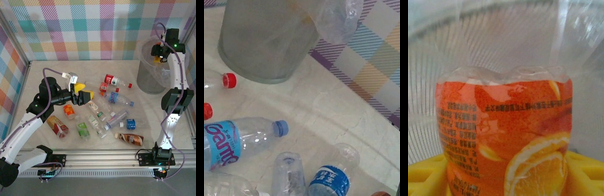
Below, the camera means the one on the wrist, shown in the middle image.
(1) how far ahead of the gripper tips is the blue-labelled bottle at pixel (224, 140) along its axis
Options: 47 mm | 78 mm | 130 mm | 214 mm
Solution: 214 mm
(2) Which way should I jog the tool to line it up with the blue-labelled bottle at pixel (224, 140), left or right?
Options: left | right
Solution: left
